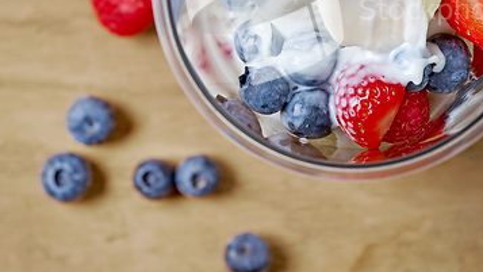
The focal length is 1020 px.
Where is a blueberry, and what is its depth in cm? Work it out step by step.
Location: (451, 64)
Endpoints: (447, 92), (453, 37)
Size in the image = sqrt((453 - 447)^2 + (92 - 37)^2) = 55 px
Physical size: about 1.3 cm
Depth = focal length * physical size / size in the image = 1020 * 1.3 / 55 = 24.1 cm
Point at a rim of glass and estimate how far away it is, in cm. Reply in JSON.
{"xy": [206, 96], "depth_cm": 26.4}
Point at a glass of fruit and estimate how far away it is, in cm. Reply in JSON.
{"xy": [326, 29], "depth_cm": 23.5}
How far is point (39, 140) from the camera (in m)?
0.302
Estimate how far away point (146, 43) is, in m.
0.297
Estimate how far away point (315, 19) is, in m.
0.236
